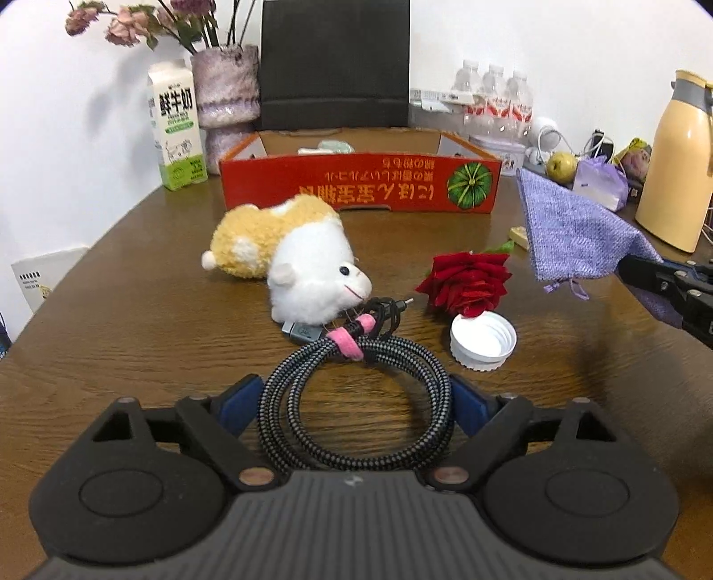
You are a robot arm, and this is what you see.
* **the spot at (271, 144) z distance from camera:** 51.3 centimeters
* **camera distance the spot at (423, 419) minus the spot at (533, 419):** 7.4 centimeters
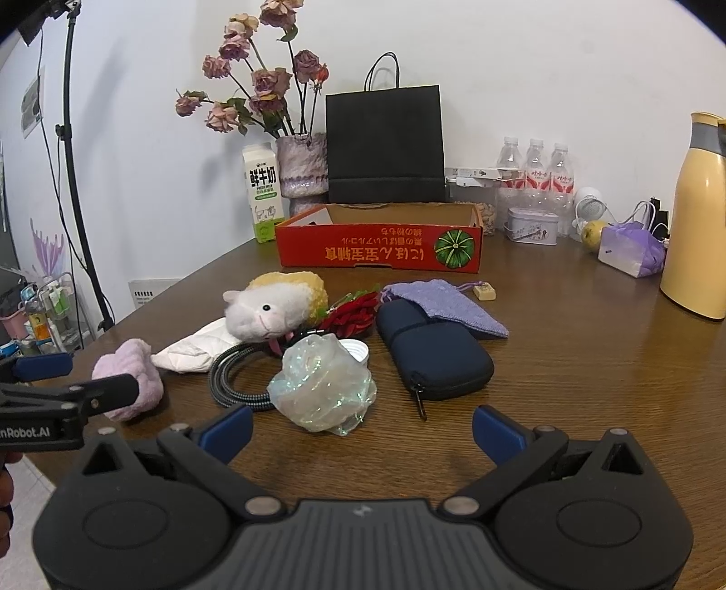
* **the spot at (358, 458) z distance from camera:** 20.4 centimeters
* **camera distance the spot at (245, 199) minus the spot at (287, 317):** 58.9 centimeters
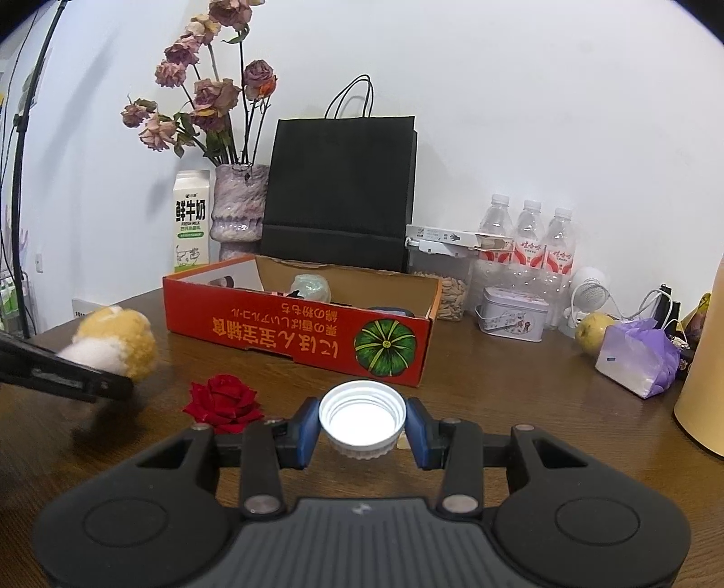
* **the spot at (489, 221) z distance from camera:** 55.7 centimeters
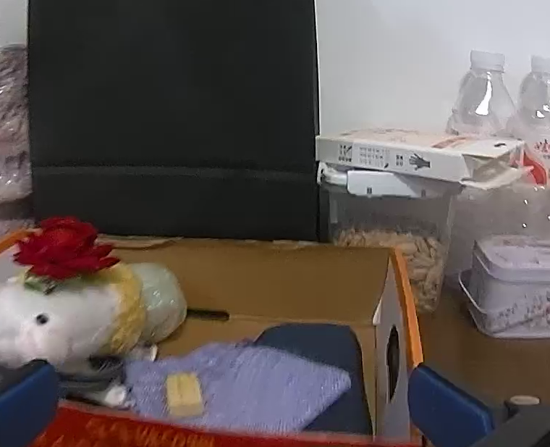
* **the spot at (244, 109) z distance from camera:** 40.3 centimeters
